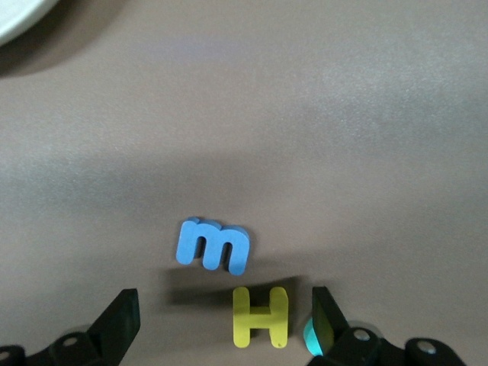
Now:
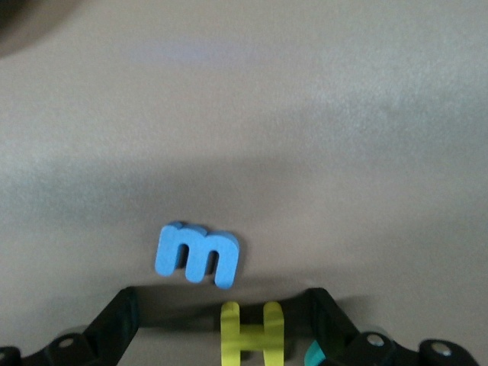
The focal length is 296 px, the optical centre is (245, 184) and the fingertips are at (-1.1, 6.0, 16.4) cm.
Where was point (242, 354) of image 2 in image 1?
[251, 332]
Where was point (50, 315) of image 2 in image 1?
[73, 299]
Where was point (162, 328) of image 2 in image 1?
[182, 308]
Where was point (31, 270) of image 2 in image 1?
[64, 259]
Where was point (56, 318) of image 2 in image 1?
[80, 301]
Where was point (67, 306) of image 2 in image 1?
[95, 290]
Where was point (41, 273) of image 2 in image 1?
[72, 262]
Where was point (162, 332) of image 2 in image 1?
[181, 311]
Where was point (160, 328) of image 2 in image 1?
[180, 308]
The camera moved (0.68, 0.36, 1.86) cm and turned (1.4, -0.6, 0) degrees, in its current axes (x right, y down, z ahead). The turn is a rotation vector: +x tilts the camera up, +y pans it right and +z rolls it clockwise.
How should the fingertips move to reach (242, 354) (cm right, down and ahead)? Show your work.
Same point in image 1: (251, 332)
Lens distortion: small
Corrected for the turn = (251, 332) rotated by (-1.4, 0.6, 0) degrees = (254, 341)
Disparity in y = 341 − 354 = -13 px
Pixels from centre = 341 − 184 = 157 px
Depth = (focal length × move down − pixels from centre × move ahead) / disparity = (296 × 0.36 − 157 × 1.86) / (-13) = (106.56 − 292.02) / (-13) = -185.46 / (-13) = 14.3 cm
Right of the camera ≈ -0.2 cm
Down from the camera ≈ 8.4 cm
Offset = (right, down, depth) − fingertips = (-0.2, 8.4, 14.3) − (-1.1, 6.0, 16.4) = (0.9, 2.4, -2.1) cm
Would closing now pinch that exact spot? no
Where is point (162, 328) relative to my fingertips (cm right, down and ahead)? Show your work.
Same point in image 1: (182, 308)
Lens distortion: small
Corrected for the turn = (182, 308) rotated by (-1.4, 0.6, 0) degrees = (185, 316)
Disparity in x = 185 − 162 = 23 px
Pixels from centre = 185 − 245 = -60 px
Depth = (focal length × move right − pixels from centre × move ahead) / disparity = (296 × 0.68 − (-60) × 1.86) / 23 = (201.28 − (-111.6)) / 23 = 312.88 / 23 = 13.6 cm
Right of the camera = (x − centre x) × depth / focal length = (162 − 245) × 13.6 / 296 = -3.8 cm
Down from the camera = (y − centre y) × depth / focal length = (328 − 184) × 13.6 / 296 = 6.6 cm
Offset = (right, down, depth) − fingertips = (-3.8, 6.6, 13.6) − (-1.1, 6.0, 16.4) = (-2.7, 0.6, -2.8) cm
Would closing now pinch that exact spot? maybe
